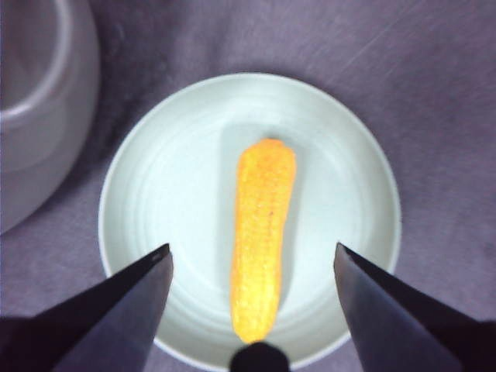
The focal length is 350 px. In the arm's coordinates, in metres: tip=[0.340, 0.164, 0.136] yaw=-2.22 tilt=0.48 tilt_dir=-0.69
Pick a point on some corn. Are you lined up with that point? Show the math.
Corn: pixel (263, 233)
Spot straight below the gripper: (250, 241)
Offset right in the picture ≈ 0.008 m
Offset up in the picture ≈ 0.005 m
Picture right, in the arm's axes = (cos(yaw), sin(yaw)) = (cos(-2.22), sin(-2.22)) = (-0.605, -0.797)
Picture up, in the arm's axes = (-sin(yaw), cos(yaw)) = (0.797, -0.605)
Move = offset right * picture right + offset up * picture up = 0.008 * (-0.605, -0.797) + 0.005 * (0.797, -0.605) = (-0.001, -0.009) m
Target = tip + move = (0.340, 0.164) + (-0.001, -0.009) = (0.339, 0.155) m
Length of the move = sqrt((-0.001)^2 + (-0.009)^2) = 0.009 m
Lined up (within 0.02 m)? 0.009 < 0.02, so yes
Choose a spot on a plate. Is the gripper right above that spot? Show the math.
Plate: pixel (156, 187)
Spot straight below the gripper: (250, 241)
Offset right in the picture ≈ -0.069 m
Offset up in the picture ≈ 0.037 m
Picture right, in the arm's axes = (cos(yaw), sin(yaw)) = (cos(-2.22), sin(-2.22)) = (-0.605, -0.797)
Picture up, in the arm's axes = (-sin(yaw), cos(yaw)) = (0.797, -0.605)
Move = offset right * picture right + offset up * picture up = -0.069 * (-0.605, -0.797) + 0.037 * (0.797, -0.605) = (0.071, 0.033) m
Target = tip + move = (0.340, 0.164) + (0.071, 0.033) = (0.411, 0.197) m
Length of the move = sqrt(0.071^2 + 0.033^2) = 0.078 m
Lined up (within 0.02 m)? 0.078 >= 0.02, so no
